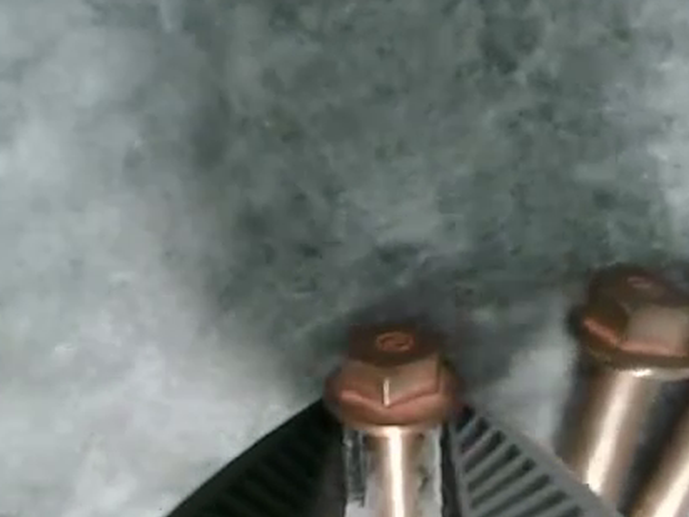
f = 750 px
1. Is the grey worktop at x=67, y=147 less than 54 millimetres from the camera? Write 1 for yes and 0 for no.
0
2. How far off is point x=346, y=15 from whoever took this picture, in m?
Its depth is about 0.100 metres.
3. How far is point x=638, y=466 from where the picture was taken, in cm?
11.7 centimetres.
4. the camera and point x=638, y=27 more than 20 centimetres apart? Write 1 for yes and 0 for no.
0
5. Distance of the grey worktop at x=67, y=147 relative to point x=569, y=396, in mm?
About 82 millimetres.
